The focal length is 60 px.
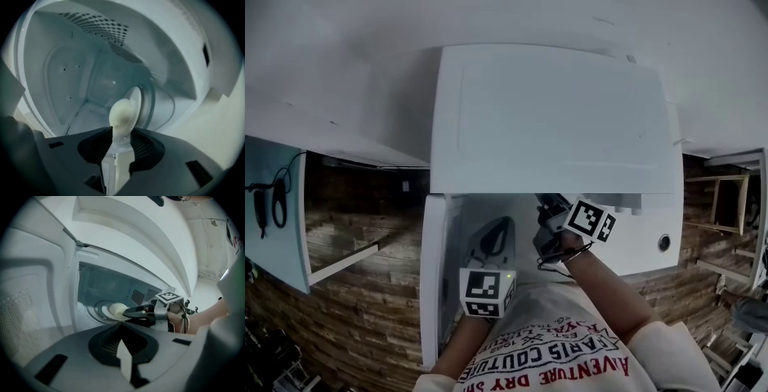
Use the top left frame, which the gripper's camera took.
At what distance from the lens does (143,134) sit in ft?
0.223

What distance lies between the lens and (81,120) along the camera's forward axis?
21.8 centimetres

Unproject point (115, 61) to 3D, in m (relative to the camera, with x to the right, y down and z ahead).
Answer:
(-0.032, -0.158, 0.225)

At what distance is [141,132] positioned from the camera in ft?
0.244

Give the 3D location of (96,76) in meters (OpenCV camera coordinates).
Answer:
(-0.125, -0.107, 0.258)

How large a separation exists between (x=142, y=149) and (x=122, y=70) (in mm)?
273

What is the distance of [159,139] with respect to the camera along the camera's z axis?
55 mm

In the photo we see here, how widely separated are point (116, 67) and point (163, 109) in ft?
0.792

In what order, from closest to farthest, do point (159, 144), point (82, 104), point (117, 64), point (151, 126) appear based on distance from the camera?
point (159, 144) → point (151, 126) → point (117, 64) → point (82, 104)

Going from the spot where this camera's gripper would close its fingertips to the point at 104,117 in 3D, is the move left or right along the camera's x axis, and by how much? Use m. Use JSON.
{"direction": "left", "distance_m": 0.097}

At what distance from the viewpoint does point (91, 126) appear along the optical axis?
0.758 ft

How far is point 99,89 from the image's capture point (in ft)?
0.973

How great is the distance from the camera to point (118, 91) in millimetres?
298

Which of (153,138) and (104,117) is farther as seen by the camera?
(104,117)

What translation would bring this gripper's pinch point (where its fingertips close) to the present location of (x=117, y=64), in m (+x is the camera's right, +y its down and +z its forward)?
(-0.015, -0.202, 0.126)

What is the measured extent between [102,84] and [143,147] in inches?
11.46

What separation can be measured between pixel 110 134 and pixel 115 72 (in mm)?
244

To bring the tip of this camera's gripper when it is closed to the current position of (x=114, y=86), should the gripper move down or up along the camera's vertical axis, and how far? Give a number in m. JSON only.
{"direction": "up", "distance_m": 0.114}

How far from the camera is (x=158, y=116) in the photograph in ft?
0.314

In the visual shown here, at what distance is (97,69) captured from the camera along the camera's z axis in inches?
9.52

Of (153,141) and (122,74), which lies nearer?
(153,141)

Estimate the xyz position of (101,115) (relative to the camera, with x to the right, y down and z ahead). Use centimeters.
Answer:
(-12.4, 10.1, 31.3)

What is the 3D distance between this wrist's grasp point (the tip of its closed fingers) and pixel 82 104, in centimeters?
26.3

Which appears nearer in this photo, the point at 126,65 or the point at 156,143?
the point at 156,143

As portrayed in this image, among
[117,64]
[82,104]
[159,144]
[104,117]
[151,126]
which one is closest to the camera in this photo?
[159,144]

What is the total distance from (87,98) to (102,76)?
0.530 ft

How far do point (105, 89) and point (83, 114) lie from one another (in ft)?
0.559
